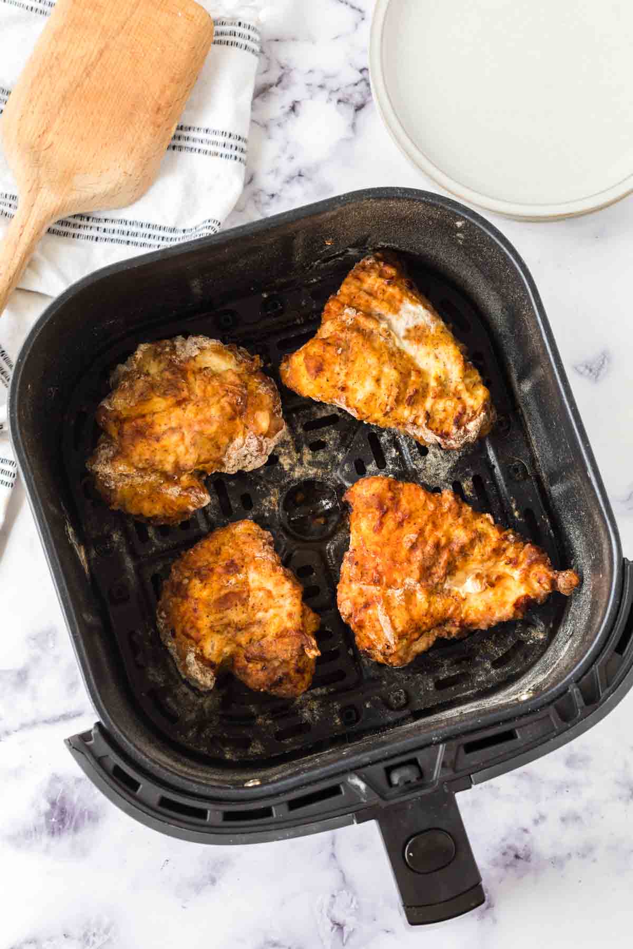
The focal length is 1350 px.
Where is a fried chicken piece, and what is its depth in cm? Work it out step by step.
Position in the image: (433, 570)
Opposite edges: (344, 563), (579, 582)
Size in pixels = sqrt((579 - 344)^2 + (582 - 563)^2) = 236 px
Real size ≈ 11.7 cm
Distance from the camera = focal length * real size / size in pixels = 1350 * 11.7 / 236 = 66.9 cm
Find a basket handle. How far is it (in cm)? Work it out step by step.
Position in the image: (431, 857)
Opposite edges: (414, 798), (449, 919)
Size in pixels = sqrt((449 - 414)^2 + (919 - 798)^2) = 126 px
Real size ≈ 5.5 cm
Distance from the camera = focal length * real size / size in pixels = 1350 * 5.5 / 126 = 58.9 cm
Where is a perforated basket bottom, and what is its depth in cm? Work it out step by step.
Position in the image: (307, 543)
Opposite edges: (190, 752), (452, 289)
Size in pixels = sqrt((452 - 190)^2 + (752 - 289)^2) = 532 px
Real size ≈ 27.7 cm
Distance from the camera = focal length * real size / size in pixels = 1350 * 27.7 / 532 = 70.3 cm
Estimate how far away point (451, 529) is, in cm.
67.1
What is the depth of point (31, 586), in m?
0.728
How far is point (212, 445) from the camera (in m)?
0.676
